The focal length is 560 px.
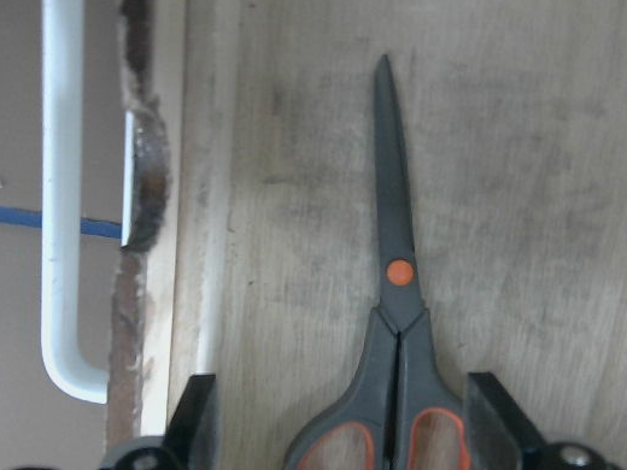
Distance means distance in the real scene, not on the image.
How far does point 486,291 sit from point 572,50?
9.2 centimetres

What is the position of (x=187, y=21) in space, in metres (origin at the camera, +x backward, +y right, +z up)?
(-0.182, -0.040, 0.068)

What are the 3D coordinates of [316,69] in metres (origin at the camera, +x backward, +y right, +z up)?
(-0.207, 0.001, 0.060)

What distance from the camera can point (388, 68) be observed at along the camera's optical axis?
0.669ft

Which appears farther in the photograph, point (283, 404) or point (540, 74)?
point (283, 404)

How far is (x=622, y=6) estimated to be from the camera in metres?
0.201

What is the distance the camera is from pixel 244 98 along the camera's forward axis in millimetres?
208

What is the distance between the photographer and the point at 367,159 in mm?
211

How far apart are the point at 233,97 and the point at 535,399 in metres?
0.166

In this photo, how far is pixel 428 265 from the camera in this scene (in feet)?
0.708

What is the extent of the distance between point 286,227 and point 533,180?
9.4 cm

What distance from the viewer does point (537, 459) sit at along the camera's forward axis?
10.8cm

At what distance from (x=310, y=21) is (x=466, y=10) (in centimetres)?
5.5

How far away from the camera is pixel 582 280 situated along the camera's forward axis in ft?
0.713

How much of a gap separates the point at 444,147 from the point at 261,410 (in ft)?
0.414

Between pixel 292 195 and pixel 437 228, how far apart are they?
0.056m

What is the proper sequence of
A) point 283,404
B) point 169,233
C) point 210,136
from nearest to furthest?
point 169,233 < point 210,136 < point 283,404

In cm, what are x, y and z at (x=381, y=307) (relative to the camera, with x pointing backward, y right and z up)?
(-21.2, 2.6, -2.8)

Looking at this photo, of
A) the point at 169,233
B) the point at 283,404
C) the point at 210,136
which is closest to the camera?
the point at 169,233

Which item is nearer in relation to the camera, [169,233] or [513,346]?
[169,233]

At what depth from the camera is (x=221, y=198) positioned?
21.1 centimetres

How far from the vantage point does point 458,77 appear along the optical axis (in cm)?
20.6
